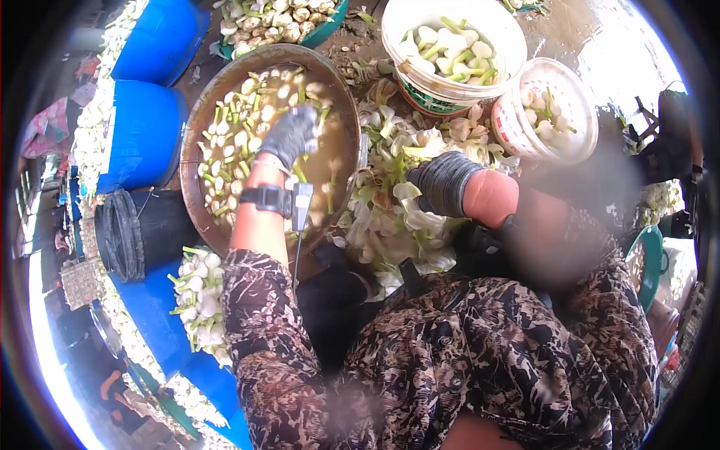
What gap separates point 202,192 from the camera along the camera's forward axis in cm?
65.4

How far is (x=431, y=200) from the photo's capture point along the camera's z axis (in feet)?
0.970

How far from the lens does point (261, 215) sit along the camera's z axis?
273mm

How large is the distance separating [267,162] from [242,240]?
0.105 metres

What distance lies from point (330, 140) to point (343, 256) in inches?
13.57

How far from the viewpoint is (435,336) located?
0.214 meters

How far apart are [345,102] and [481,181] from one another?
410 millimetres

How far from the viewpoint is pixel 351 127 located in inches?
20.35

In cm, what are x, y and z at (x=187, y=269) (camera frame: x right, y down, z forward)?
(-60.0, 13.9, 62.1)

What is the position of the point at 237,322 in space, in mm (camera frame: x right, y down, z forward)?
(-148, 111, 231)

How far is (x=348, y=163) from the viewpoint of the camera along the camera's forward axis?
540mm

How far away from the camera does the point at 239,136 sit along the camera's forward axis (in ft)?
1.905

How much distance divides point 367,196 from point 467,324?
1.455 ft

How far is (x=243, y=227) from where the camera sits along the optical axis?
0.865 ft

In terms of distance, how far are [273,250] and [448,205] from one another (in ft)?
0.781

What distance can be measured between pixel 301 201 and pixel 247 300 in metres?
0.150

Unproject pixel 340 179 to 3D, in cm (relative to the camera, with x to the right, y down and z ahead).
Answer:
(-5.2, -12.1, 54.9)

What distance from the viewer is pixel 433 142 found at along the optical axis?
1.603ft
